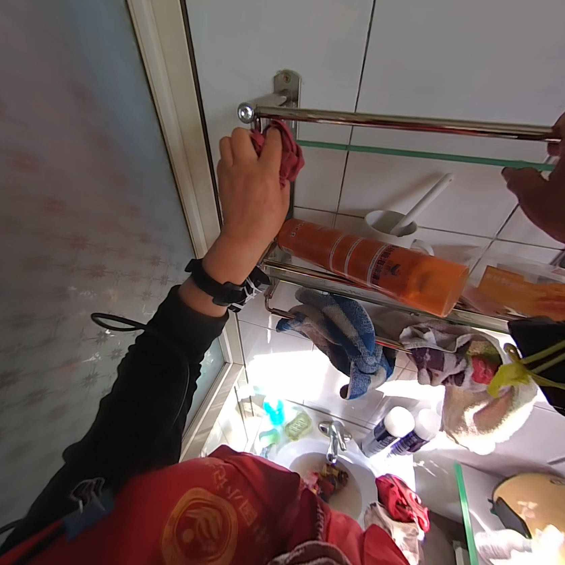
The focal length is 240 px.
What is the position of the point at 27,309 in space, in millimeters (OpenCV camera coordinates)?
(-302, 33, 283)

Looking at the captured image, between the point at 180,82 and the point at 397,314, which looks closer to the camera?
the point at 180,82

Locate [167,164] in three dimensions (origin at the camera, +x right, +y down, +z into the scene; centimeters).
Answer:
(-21.0, -21.6, 43.5)

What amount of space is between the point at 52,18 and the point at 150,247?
0.944 feet

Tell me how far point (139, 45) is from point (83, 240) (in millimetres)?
285

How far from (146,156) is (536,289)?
60.2 centimetres

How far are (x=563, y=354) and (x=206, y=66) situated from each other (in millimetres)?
537

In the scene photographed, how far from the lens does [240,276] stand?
0.289 metres

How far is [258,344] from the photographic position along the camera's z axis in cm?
131.1

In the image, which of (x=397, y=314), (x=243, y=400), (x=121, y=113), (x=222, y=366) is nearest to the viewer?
(x=121, y=113)

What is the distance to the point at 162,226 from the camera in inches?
18.22

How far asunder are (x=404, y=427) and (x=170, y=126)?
2.862ft

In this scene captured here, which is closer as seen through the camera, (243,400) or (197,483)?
(197,483)

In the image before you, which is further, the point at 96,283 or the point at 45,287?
the point at 96,283

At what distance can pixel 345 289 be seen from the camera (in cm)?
38.8

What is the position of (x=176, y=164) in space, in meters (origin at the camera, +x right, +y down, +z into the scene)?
(-0.196, -0.219, 0.443)

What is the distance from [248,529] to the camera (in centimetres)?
20.4

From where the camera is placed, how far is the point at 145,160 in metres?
0.398

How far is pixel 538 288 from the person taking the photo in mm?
304

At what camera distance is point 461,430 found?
46.6 centimetres

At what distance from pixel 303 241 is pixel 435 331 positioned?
30.0 cm

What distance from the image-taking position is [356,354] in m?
0.403

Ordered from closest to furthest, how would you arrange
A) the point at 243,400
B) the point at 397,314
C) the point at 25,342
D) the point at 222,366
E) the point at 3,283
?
the point at 3,283, the point at 25,342, the point at 397,314, the point at 222,366, the point at 243,400
